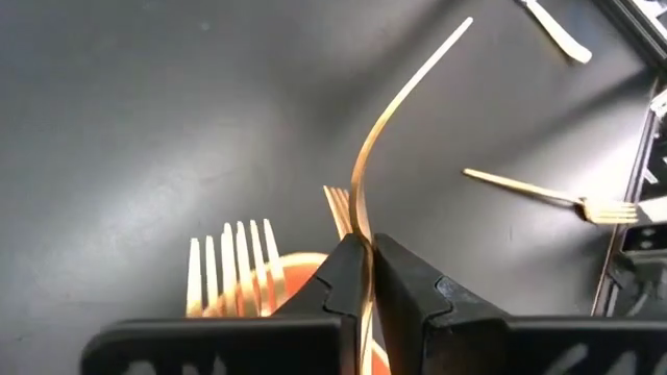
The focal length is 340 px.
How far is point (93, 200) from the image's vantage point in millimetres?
179

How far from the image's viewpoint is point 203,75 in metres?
0.229

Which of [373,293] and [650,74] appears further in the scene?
[650,74]

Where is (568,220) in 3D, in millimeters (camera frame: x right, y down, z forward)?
(248, 32, 359)

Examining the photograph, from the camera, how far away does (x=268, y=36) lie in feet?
0.862

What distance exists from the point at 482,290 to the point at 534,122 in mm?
224

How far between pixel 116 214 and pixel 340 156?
0.149m

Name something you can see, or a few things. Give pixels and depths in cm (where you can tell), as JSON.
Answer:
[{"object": "gold fork", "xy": [387, 114]}, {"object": "loose fork", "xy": [542, 193], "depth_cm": 35.3}]

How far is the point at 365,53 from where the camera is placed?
303 millimetres

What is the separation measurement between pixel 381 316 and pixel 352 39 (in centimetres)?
27.3

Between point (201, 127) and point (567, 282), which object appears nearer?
point (201, 127)

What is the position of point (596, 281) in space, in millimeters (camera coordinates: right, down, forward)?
(271, 95, 348)

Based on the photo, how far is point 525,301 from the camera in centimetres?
29.5

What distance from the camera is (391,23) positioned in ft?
1.090

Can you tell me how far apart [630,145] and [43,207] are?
0.648m

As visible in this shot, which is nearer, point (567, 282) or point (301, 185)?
point (301, 185)

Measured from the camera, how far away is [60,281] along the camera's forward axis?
0.534 feet

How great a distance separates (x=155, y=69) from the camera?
21.6 cm
